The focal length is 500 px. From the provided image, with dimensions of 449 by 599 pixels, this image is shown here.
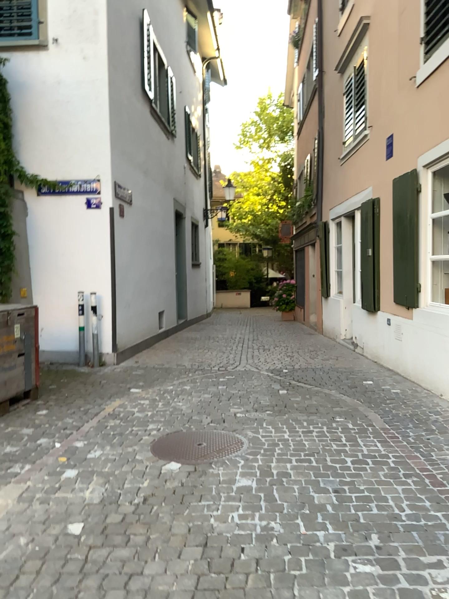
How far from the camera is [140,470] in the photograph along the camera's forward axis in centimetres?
322

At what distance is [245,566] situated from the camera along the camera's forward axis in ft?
6.99

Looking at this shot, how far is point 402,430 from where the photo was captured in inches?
154

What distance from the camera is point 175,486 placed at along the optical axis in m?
2.96

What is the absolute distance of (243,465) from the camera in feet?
10.7

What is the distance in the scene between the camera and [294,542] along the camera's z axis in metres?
2.29

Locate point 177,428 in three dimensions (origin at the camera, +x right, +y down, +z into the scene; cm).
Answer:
(-37, 110, 407)

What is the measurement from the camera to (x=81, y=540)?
2.41m

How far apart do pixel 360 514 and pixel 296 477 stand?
21.9 inches

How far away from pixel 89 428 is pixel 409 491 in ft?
8.20

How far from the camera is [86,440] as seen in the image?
3830mm

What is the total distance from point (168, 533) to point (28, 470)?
1323 millimetres

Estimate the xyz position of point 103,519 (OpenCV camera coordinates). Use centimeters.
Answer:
(-63, 118, 261)

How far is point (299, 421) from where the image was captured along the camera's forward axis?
4.22 meters

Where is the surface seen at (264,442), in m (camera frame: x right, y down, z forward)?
(0.30, 1.10, 3.70)
